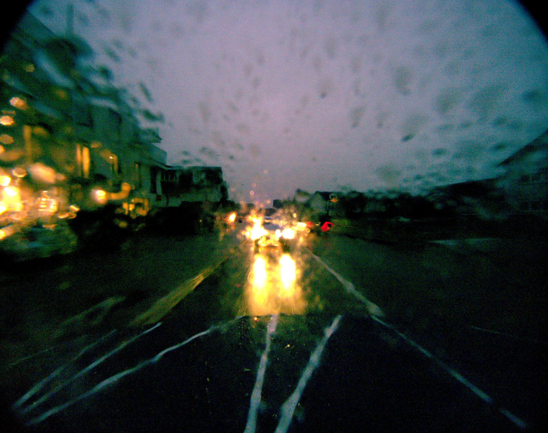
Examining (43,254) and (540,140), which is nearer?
(43,254)

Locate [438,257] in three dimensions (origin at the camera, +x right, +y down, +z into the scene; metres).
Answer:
(5.89, 1.39, 6.94)

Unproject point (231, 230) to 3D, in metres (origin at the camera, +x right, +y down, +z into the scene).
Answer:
(-5.18, 1.38, 23.05)

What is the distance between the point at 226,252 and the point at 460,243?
35.1 ft

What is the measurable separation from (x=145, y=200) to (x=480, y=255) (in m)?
23.3

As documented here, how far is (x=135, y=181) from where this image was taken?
1661 cm

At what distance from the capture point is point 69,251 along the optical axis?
5573mm

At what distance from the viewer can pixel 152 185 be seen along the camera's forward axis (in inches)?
756

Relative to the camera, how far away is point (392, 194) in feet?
83.3

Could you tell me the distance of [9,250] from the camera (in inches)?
175

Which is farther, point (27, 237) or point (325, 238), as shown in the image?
point (325, 238)

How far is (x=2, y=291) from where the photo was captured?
4.00m

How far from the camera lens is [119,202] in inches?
569

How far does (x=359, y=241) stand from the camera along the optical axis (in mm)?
11793

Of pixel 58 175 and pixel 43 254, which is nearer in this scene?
pixel 43 254

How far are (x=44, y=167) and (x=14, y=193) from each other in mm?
2676

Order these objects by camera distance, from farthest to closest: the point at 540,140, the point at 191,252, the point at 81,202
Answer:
1. the point at 540,140
2. the point at 81,202
3. the point at 191,252

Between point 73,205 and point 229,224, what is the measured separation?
63.1ft

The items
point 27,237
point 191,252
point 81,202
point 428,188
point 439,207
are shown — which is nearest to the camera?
point 27,237

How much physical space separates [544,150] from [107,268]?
3334 cm

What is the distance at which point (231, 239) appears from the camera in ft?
45.5

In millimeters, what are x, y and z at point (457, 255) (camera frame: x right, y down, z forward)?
(6424, 1301, 6781)

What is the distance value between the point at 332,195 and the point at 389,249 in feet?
175
